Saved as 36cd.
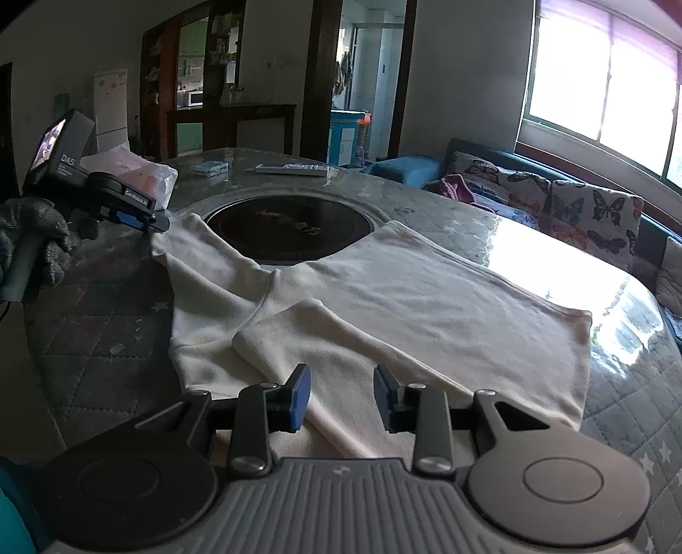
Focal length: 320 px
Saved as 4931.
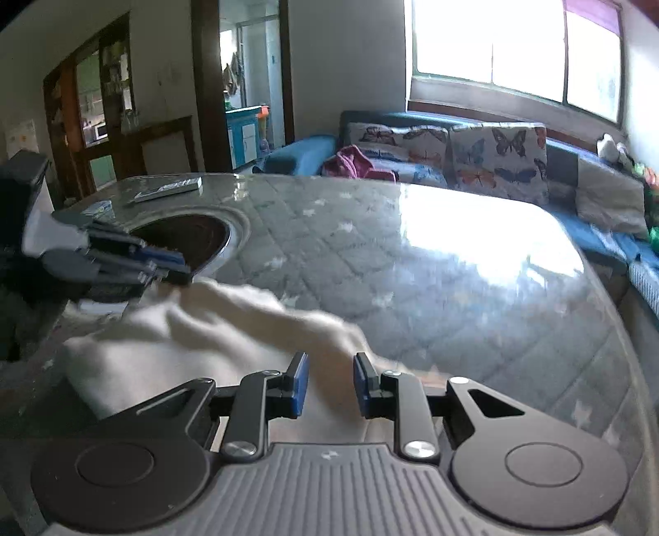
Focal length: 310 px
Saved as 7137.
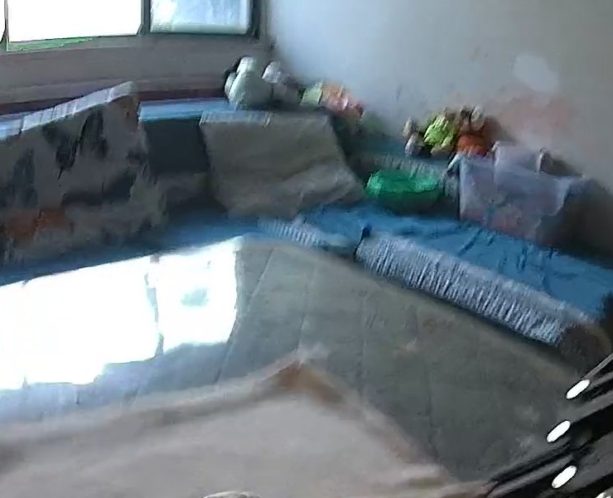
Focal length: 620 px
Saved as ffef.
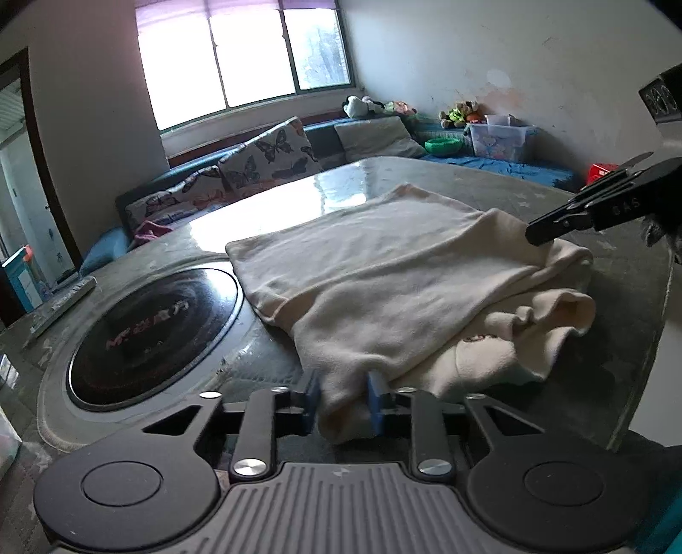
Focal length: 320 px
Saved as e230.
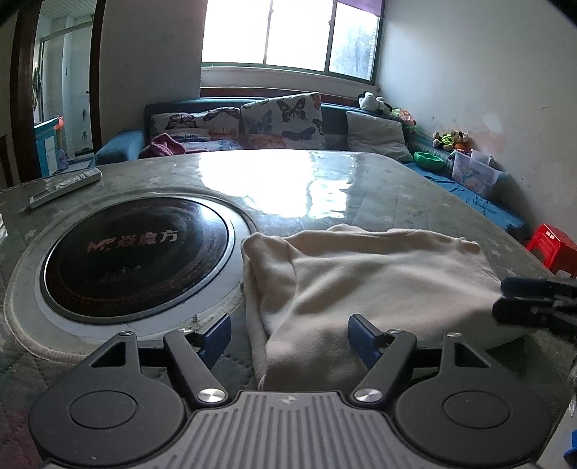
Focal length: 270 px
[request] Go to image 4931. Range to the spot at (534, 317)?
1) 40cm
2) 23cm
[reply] 2) 23cm
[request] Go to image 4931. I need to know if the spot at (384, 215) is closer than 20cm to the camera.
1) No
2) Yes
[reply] 1) No
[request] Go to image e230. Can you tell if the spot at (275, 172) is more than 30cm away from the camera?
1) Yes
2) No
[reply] 1) Yes
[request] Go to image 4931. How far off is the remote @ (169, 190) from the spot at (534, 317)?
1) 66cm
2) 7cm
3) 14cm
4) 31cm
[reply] 1) 66cm
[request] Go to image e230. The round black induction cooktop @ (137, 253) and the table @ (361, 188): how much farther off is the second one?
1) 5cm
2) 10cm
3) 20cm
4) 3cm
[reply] 3) 20cm
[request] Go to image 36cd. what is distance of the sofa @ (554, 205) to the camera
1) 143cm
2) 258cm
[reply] 1) 143cm
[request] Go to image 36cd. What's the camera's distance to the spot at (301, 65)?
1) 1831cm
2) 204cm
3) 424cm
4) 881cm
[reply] 2) 204cm
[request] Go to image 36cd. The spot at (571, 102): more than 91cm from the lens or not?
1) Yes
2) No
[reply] 1) Yes
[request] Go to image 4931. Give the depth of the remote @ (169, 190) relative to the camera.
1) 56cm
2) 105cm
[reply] 1) 56cm
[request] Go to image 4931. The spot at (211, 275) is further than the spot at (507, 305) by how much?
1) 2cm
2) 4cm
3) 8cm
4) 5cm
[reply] 4) 5cm
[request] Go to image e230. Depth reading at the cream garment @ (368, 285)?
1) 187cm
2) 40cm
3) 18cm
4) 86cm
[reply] 3) 18cm
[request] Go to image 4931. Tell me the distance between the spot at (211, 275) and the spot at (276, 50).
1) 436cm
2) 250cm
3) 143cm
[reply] 1) 436cm
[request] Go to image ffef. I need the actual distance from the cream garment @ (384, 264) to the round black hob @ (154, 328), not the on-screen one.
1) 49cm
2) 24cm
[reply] 2) 24cm
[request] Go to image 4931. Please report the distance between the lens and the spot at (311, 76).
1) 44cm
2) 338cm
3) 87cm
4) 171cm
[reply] 4) 171cm
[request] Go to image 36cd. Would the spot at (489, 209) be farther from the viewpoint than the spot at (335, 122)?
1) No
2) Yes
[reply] 1) No
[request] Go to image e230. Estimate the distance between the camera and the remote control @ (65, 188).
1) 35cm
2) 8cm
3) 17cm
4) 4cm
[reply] 1) 35cm
